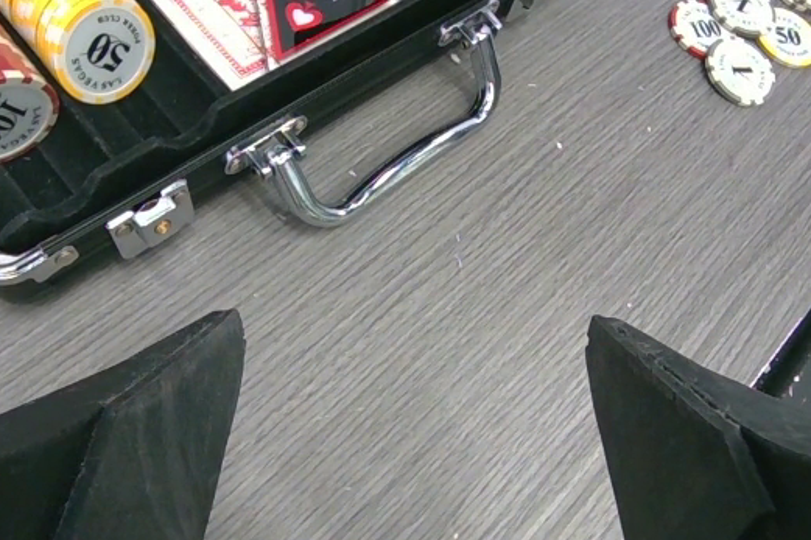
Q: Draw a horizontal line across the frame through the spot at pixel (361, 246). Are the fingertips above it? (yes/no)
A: No.
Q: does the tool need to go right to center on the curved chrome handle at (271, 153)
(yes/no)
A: no
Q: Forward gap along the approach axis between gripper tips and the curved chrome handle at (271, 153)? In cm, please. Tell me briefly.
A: Looks like 9.2 centimetres.
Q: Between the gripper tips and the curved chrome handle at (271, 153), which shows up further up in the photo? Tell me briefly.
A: In the photo, the curved chrome handle at (271, 153) appears further up.
